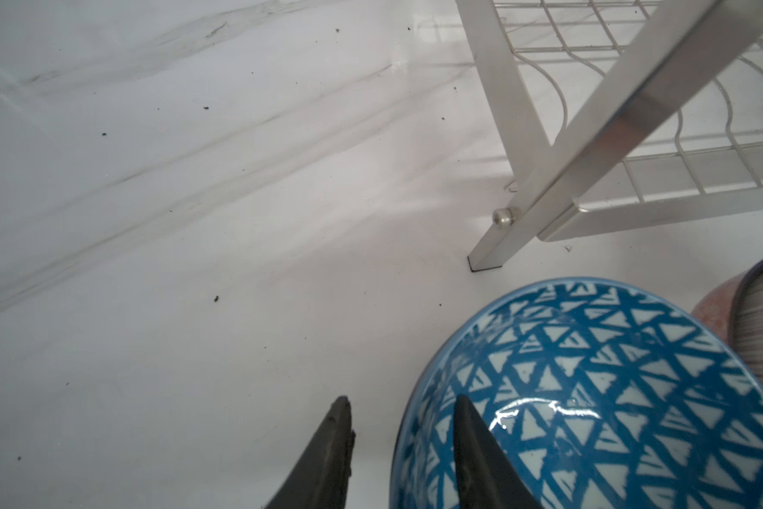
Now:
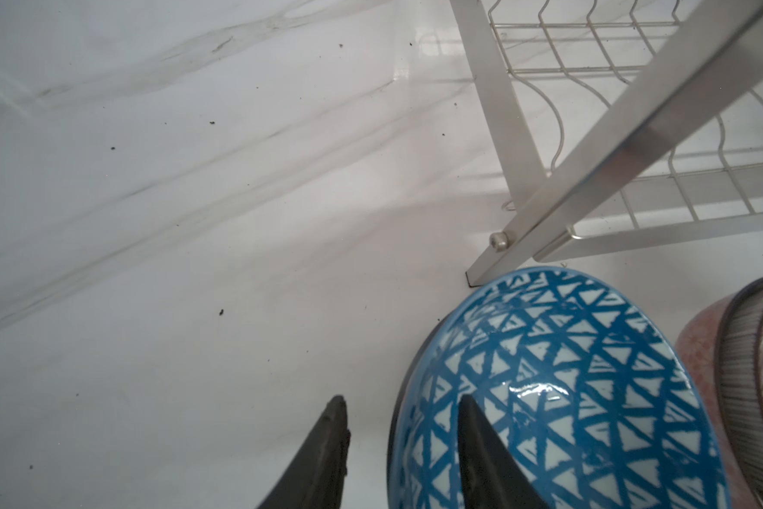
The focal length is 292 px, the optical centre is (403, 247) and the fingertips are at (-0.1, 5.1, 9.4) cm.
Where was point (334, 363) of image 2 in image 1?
[335, 353]
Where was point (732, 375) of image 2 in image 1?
[747, 352]
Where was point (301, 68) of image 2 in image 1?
[297, 52]
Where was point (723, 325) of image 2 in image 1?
[736, 302]
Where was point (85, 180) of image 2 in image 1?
[74, 167]
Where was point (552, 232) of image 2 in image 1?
[557, 206]
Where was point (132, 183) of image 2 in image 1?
[123, 169]
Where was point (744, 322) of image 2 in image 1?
[758, 297]
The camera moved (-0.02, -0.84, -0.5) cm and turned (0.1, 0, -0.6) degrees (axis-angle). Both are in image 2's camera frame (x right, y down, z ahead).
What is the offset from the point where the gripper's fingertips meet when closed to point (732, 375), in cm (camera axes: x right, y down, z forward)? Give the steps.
In image 1: (747, 352)
Lens distortion: small, but non-square pixels can throw off triangulation
Estimated depth ≈ 11.3 cm
Right of the camera ≈ 12.8 cm
Down from the camera ≈ 4.7 cm
Offset = (right, down, depth) - fingertips = (12.8, 4.7, 11.3) - (-0.1, 5.1, 9.4) = (12.9, -0.4, 1.9) cm
Between the fingers? no
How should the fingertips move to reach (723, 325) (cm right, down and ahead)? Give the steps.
In image 1: (736, 302)
Lens distortion: small, but non-square pixels can throw off triangulation
Estimated depth ≈ 12.4 cm
Right of the camera ≈ 13.6 cm
Down from the camera ≈ 3.1 cm
Offset = (right, down, depth) - fingertips = (13.6, 3.1, 12.4) - (-0.1, 5.1, 9.4) = (13.7, -2.0, 3.0) cm
Between the fingers? no
